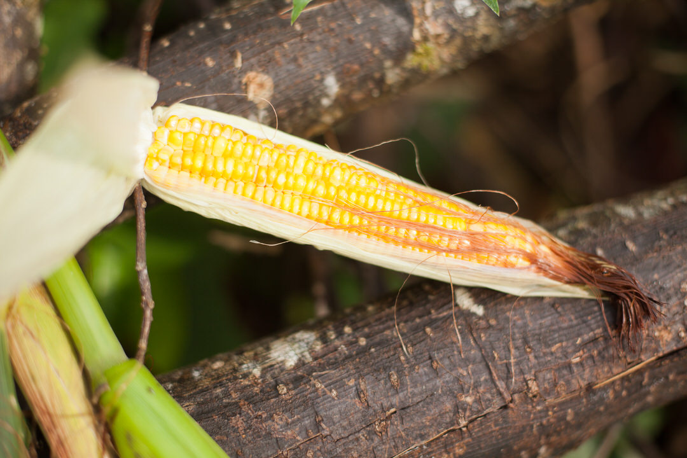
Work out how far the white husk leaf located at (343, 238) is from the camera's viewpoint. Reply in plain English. The white husk leaf located at (343, 238) sits 9.1 inches from the camera.
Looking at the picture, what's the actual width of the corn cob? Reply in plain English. For the corn cob, the width is 1.5 inches.
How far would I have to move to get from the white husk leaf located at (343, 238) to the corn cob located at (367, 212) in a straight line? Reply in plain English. Straight-line distance, the white husk leaf located at (343, 238) to the corn cob located at (367, 212): 0.6 inches.
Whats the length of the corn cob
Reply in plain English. A ruler laid along the corn cob would read about 8.7 inches.
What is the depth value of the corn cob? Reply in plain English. The distance between the lens and the corn cob is 8.9 inches.
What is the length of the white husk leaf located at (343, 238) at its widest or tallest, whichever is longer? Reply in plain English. The estimate for the length of the white husk leaf located at (343, 238) is 7.8 inches.
